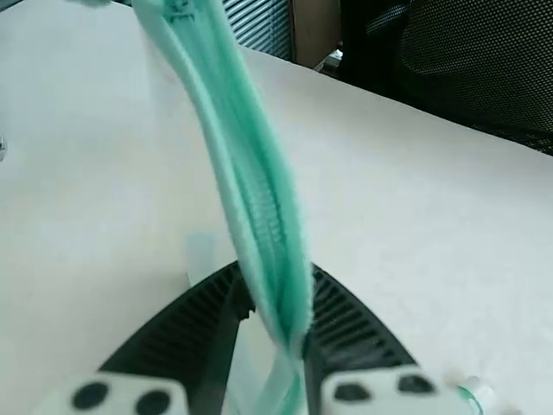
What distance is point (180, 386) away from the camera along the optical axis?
7.8 cm

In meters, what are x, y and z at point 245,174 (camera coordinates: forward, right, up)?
(0.104, -0.011, 0.009)

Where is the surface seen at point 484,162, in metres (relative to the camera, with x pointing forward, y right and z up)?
(0.356, 0.181, 0.042)

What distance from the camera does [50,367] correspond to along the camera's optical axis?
246 millimetres

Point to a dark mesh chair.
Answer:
[467, 60]

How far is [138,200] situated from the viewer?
32.3cm

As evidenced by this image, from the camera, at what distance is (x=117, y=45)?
17.51 inches

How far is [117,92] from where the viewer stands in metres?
0.398

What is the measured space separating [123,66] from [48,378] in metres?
0.318

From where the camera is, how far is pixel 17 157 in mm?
346

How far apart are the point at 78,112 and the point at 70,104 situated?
0.017 m

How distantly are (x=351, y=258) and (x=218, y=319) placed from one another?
20.6 cm

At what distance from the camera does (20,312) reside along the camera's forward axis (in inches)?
10.47

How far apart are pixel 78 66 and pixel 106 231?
0.223 meters

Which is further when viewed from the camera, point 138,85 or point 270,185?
point 138,85

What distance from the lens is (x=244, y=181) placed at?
10.4 cm

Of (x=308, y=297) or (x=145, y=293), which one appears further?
(x=145, y=293)
